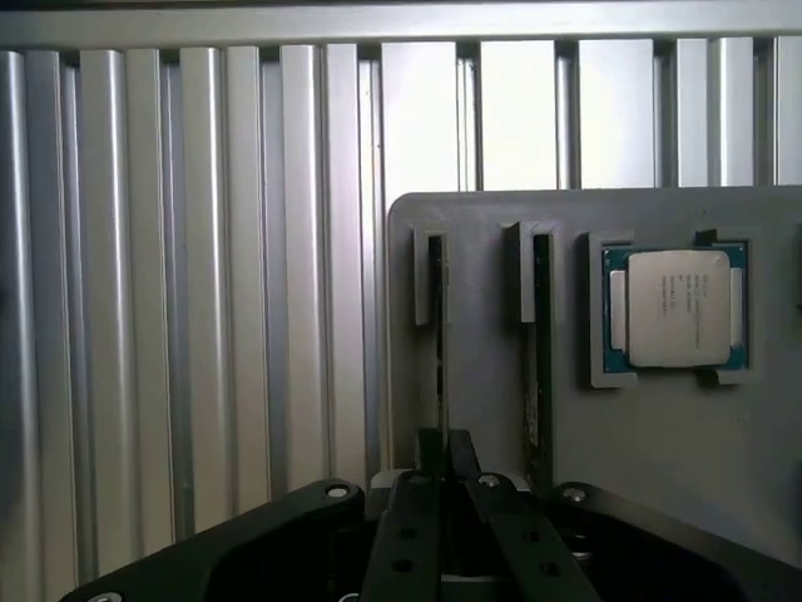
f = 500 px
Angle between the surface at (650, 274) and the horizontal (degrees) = 2
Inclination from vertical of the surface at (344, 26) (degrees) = 90
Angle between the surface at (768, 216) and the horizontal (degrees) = 2
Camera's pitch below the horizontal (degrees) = 89
